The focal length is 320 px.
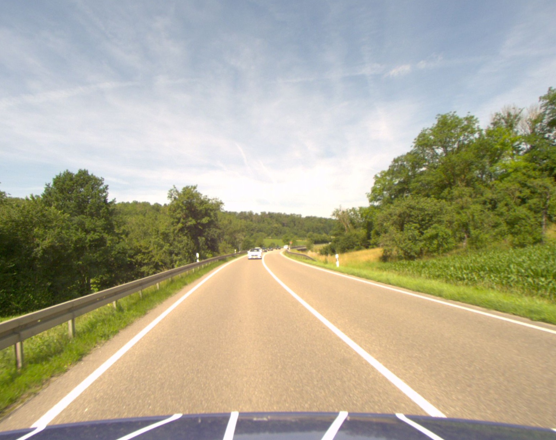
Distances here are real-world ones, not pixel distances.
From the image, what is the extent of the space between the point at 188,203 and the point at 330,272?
53.3 ft

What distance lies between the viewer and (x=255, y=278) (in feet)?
55.7

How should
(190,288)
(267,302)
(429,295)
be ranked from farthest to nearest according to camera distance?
(190,288)
(429,295)
(267,302)

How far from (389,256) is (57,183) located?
50.8m

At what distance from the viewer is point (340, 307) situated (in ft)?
29.0

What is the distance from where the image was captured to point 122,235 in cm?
5497

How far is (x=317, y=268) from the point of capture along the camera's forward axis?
2460cm

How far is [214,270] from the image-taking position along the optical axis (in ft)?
75.9

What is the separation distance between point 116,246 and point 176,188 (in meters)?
27.7

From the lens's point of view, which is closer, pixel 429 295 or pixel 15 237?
pixel 429 295

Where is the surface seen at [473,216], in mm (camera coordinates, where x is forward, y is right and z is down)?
(32544, 17505, -73)

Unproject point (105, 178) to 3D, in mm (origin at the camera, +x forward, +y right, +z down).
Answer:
(53590, -30441, -7192)

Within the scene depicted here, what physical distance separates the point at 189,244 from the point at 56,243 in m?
11.2

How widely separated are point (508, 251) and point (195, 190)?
1126 inches

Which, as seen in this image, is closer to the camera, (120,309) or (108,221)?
(120,309)

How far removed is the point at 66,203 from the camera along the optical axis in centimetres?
4704

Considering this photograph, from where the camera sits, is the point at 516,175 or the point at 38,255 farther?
the point at 516,175

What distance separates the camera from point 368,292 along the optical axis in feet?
38.4

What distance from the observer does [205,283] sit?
48.7 ft

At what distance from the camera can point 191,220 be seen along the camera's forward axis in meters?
30.2

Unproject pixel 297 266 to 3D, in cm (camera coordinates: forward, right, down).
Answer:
(2650, 138, 387)

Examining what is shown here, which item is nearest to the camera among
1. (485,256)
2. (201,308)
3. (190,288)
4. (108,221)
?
(201,308)

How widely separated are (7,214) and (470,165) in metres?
58.8
